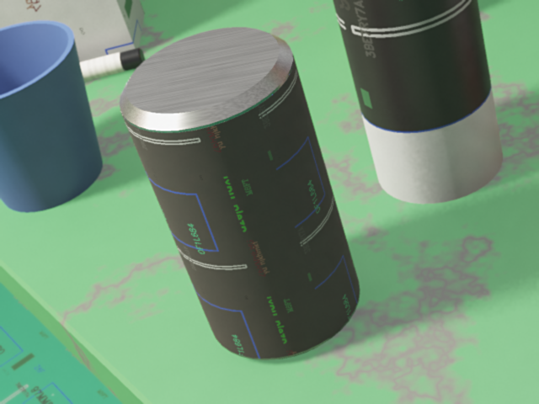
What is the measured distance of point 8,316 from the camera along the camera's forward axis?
1.596 m

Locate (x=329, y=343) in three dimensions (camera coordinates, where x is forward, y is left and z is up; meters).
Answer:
(0.426, -0.024, -0.058)

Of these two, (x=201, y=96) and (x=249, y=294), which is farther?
(x=249, y=294)

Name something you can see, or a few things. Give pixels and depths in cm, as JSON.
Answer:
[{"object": "can", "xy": [244, 189], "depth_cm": 37.2}]

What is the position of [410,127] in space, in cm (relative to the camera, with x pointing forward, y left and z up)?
(45.6, -6.1, 3.2)

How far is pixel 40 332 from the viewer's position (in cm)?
154.5

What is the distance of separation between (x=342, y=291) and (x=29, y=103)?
19.6cm

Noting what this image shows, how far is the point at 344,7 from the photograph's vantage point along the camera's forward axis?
17.11 inches

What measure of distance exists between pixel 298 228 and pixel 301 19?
29.8cm

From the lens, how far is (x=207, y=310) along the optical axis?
16.68 inches

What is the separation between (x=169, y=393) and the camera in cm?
42.8

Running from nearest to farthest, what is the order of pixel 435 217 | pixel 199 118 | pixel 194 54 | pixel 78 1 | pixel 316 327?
pixel 199 118 → pixel 194 54 → pixel 316 327 → pixel 435 217 → pixel 78 1

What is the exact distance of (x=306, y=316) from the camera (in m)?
0.411

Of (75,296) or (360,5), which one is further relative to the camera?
(75,296)

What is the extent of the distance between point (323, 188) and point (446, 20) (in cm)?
9.1

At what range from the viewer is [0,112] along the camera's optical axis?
20.23 inches

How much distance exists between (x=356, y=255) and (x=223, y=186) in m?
0.114

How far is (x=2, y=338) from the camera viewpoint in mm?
1557
